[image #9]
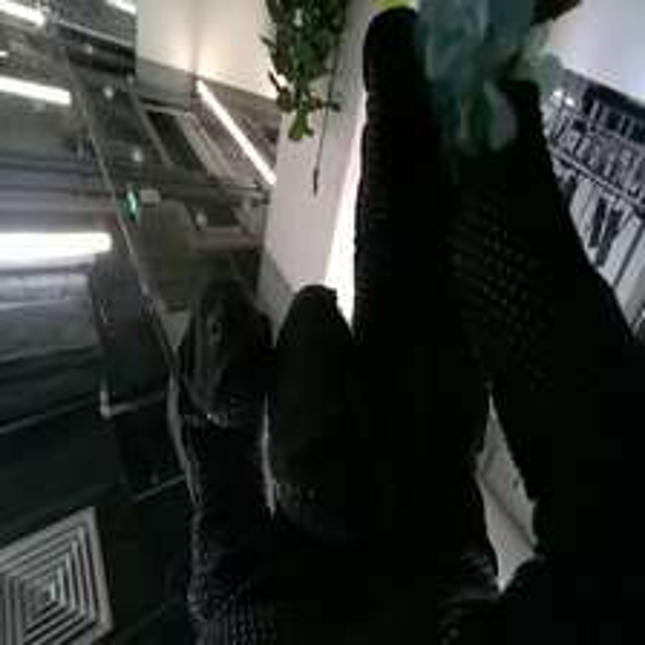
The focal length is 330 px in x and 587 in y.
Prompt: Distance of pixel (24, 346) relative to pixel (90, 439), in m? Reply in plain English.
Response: ~0.67 metres

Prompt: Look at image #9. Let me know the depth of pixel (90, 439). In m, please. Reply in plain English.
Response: Somewhere near 2.20 metres.

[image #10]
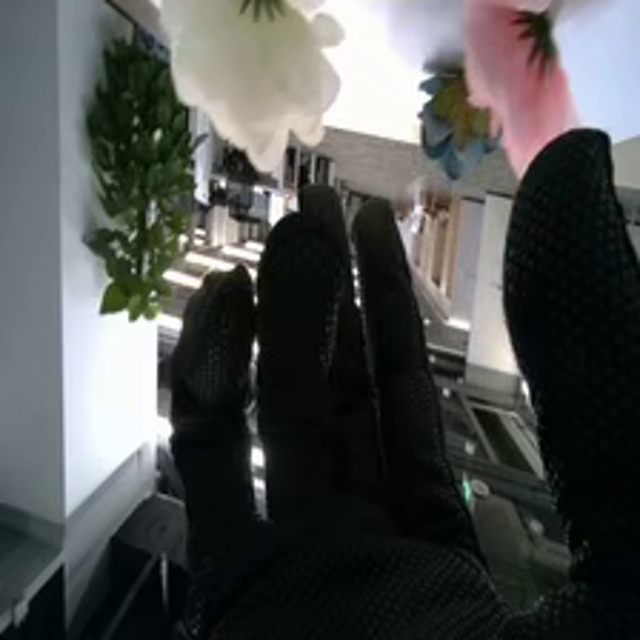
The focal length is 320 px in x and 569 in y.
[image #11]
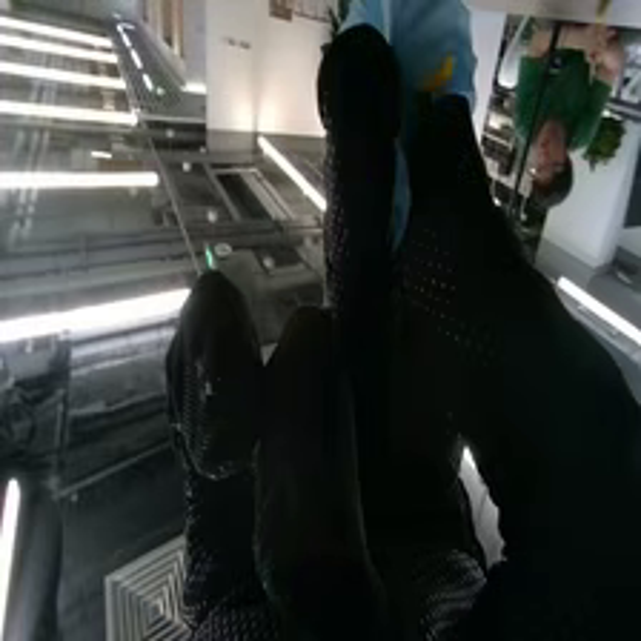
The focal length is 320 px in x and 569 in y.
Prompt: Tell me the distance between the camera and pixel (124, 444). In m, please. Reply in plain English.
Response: 2.49 metres.

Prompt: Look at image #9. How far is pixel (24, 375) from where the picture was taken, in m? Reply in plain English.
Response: Depth: 2.22 metres.

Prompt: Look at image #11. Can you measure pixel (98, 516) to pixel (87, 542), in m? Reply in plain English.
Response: Around 0.11 metres, point to point.

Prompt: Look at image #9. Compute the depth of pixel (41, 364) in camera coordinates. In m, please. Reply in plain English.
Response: Around 2.30 metres.

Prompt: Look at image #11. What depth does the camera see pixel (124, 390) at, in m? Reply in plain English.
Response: The camera is 2.72 metres from pixel (124, 390).

